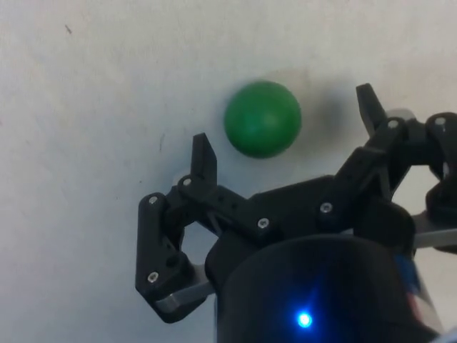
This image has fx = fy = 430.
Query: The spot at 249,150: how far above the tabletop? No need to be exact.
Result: It's 0.03 meters up.
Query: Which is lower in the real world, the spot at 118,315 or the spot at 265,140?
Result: It's the spot at 118,315.
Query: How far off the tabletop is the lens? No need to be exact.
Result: The camera is at 0.23 meters.
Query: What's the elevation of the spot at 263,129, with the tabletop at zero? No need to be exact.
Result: It's 0.04 meters up.
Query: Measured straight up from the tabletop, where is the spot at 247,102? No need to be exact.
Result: It's 0.03 meters up.
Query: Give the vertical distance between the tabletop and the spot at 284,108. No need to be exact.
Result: Its height is 0.03 meters.
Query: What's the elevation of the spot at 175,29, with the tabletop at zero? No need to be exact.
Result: Its height is 0.00 meters.
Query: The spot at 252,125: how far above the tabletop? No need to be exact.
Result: It's 0.04 meters up.
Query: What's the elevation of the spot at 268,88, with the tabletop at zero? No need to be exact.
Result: Its height is 0.02 meters.
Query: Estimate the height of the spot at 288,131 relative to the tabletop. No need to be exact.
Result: It's 0.04 meters up.
